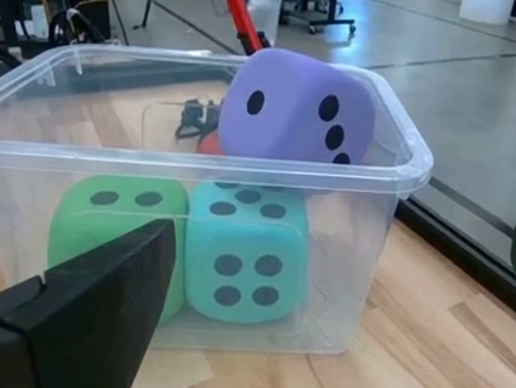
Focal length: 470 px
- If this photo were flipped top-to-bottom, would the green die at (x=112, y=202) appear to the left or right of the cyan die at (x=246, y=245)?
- left
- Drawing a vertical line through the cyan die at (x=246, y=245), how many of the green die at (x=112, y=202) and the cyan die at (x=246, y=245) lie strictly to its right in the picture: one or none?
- none
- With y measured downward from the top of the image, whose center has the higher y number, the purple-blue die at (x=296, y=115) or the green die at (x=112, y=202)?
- the green die
